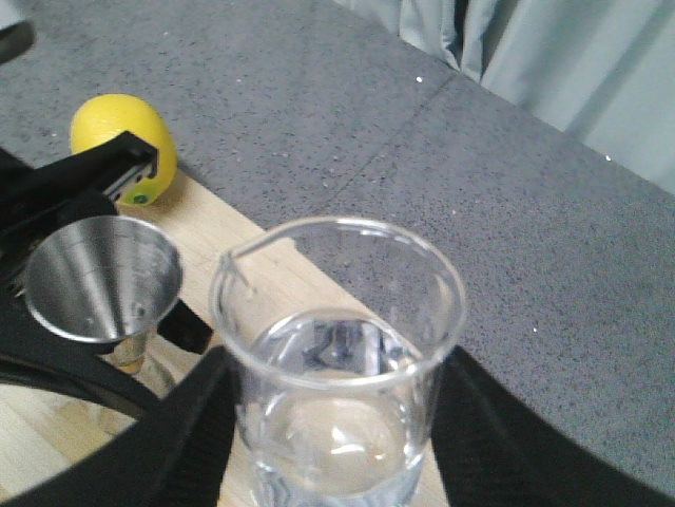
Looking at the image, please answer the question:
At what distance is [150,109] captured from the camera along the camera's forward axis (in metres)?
0.350

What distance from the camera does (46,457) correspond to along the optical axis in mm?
271

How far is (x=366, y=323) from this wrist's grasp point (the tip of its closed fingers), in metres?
0.052

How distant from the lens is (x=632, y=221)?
1.646 ft

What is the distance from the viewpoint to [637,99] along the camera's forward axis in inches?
20.64

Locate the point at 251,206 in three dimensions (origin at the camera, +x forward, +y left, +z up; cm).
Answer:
(41.6, 7.3, 2.9)

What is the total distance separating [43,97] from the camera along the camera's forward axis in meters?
0.436

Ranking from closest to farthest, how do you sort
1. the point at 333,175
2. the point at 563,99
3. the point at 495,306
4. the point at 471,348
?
the point at 471,348 < the point at 495,306 < the point at 333,175 < the point at 563,99

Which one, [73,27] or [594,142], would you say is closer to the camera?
[73,27]

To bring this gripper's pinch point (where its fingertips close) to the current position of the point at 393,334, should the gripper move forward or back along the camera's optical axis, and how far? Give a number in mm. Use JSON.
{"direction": "forward", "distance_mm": 55}

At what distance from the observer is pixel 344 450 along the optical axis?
0.383 ft

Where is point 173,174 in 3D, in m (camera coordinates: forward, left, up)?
(0.367, 0.119, 0.048)

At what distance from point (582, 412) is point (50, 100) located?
1.587ft

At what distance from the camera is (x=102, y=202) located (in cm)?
19.9

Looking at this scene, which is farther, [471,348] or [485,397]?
[471,348]

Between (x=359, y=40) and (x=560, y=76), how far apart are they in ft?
0.718

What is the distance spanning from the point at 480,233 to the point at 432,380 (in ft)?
1.167

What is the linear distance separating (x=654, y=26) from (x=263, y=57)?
373 millimetres

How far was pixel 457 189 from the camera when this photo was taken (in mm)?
478

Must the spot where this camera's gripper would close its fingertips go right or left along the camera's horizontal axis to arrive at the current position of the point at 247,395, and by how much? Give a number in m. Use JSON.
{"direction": "left", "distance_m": 0.022}

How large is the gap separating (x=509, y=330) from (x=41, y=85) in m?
0.437

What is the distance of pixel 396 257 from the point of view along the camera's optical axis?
28.8 cm

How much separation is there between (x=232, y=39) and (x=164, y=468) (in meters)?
0.529

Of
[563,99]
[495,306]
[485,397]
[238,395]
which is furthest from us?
[563,99]

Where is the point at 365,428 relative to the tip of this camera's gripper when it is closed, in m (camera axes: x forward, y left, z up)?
(0.003, -0.005, -0.011)

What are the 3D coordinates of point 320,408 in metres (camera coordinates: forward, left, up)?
(0.124, 0.005, -0.040)

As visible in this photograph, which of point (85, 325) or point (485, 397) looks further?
point (85, 325)
